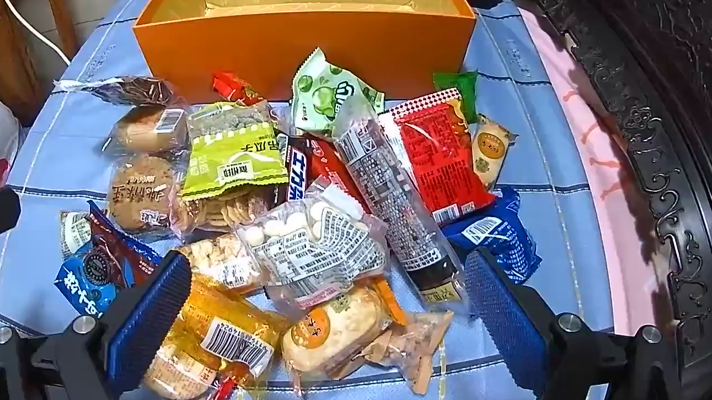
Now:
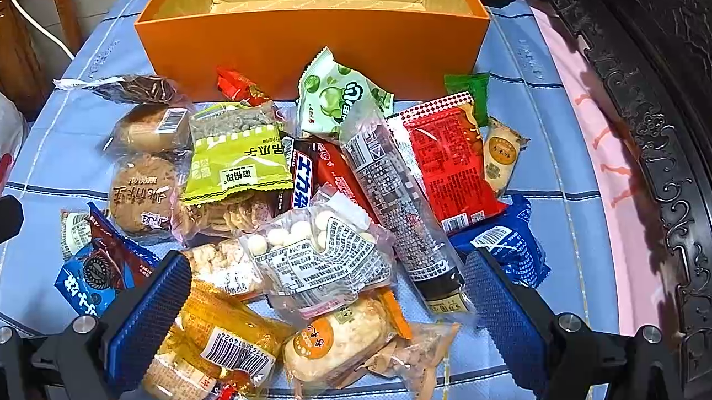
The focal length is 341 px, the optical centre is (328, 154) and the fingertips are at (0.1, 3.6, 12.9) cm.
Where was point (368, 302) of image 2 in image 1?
[363, 291]
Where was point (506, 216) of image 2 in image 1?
[495, 207]
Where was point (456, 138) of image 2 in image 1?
[445, 132]
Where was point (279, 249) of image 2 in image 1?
[276, 240]
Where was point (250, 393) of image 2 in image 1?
[249, 386]
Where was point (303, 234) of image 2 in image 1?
[298, 225]
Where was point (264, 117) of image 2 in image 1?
[259, 115]
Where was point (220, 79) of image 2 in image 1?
[215, 81]
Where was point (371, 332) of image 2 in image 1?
[366, 319]
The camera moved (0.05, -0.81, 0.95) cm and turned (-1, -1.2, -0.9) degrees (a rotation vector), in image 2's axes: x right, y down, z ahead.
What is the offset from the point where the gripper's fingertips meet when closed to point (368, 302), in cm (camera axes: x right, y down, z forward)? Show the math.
Match in image 1: (363, 291)
Lens distortion: too large to triangulate
Depth ~ 19.5 cm
Right of the camera ~ 2.5 cm
Down from the camera ~ 9.2 cm
Offset = (right, down, depth) - fingertips = (2.5, 9.2, 19.5) - (0.1, 3.6, 12.9) = (2.4, 5.6, 6.6) cm
Between the fingers? no
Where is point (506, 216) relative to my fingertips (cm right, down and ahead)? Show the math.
Match in image 1: (495, 207)
Lens distortion: too large to triangulate
Depth ~ 24.3 cm
Right of the camera ~ 14.3 cm
Down from the camera ~ 5.0 cm
Offset = (right, down, depth) - fingertips = (14.3, 5.0, 24.3) - (0.1, 3.6, 12.9) = (14.2, 1.4, 11.4) cm
Between the fingers? no
